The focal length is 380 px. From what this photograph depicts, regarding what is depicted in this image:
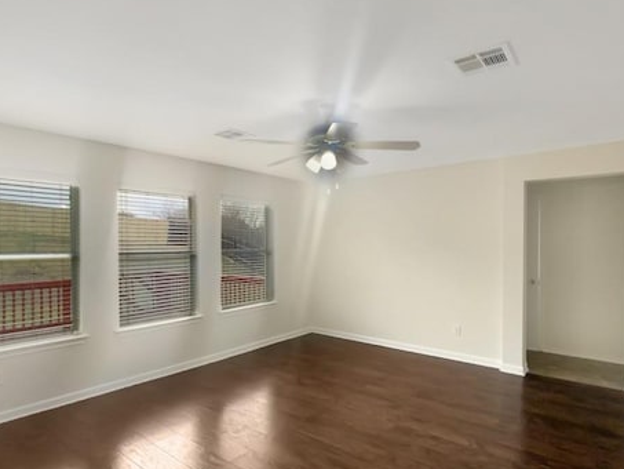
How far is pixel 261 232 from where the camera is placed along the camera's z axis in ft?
19.5

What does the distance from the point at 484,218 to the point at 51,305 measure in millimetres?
4932

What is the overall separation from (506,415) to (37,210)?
4.76m

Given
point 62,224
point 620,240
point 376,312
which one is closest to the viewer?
point 62,224

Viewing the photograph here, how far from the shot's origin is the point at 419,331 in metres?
5.39

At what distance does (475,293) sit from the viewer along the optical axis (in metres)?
4.86

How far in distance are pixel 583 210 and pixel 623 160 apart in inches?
44.4

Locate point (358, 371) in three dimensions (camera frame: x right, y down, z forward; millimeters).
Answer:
(578, 1661, 4654)

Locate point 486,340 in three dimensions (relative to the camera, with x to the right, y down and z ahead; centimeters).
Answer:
(222, 133, 478)

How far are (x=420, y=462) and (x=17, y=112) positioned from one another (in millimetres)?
4135

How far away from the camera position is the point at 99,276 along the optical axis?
403cm

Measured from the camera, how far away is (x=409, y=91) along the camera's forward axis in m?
2.57

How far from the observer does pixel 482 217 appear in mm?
4812

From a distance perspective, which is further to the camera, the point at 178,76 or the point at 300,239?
the point at 300,239

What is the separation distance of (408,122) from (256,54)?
1.61m

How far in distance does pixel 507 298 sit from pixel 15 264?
203 inches

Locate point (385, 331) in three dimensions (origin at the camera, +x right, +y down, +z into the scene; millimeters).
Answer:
(1118, 1465, 5770)

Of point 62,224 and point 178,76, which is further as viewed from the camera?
point 62,224

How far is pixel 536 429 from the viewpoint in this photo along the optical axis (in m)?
3.19

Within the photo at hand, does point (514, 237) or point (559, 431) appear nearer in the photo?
point (559, 431)

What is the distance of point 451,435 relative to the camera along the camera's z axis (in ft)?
10.3

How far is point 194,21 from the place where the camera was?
180 centimetres

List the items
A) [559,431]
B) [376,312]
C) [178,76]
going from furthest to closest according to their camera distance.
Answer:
[376,312], [559,431], [178,76]
